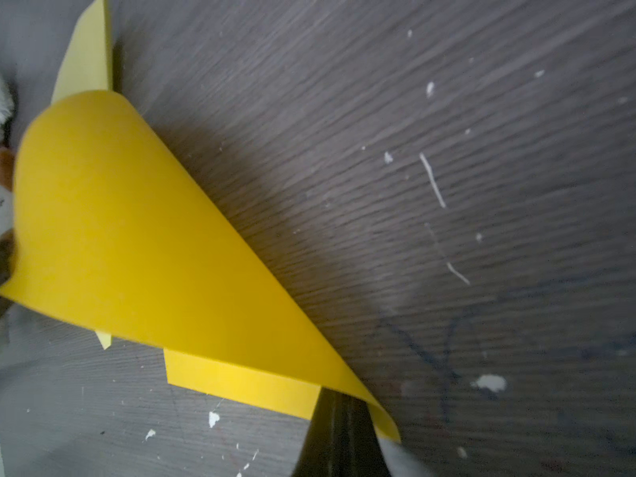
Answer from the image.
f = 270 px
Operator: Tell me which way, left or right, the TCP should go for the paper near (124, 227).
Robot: left
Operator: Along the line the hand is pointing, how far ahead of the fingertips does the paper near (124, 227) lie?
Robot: ~1.6 centimeters
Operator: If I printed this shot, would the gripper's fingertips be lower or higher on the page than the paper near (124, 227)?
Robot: lower
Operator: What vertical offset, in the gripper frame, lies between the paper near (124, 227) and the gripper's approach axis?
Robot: 5.3 centimeters up
